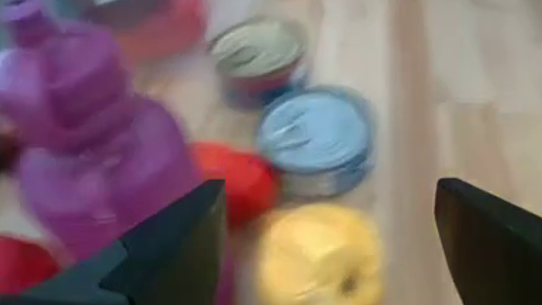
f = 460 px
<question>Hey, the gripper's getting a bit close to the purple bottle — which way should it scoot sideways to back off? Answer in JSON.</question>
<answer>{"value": "right"}</answer>
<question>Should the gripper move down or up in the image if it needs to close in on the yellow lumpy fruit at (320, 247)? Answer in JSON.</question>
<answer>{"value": "down"}</answer>
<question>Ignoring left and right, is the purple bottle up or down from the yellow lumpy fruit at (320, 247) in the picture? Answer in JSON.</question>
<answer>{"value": "up"}</answer>
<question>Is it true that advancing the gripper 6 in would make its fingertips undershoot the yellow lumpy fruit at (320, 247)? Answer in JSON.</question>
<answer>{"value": false}</answer>
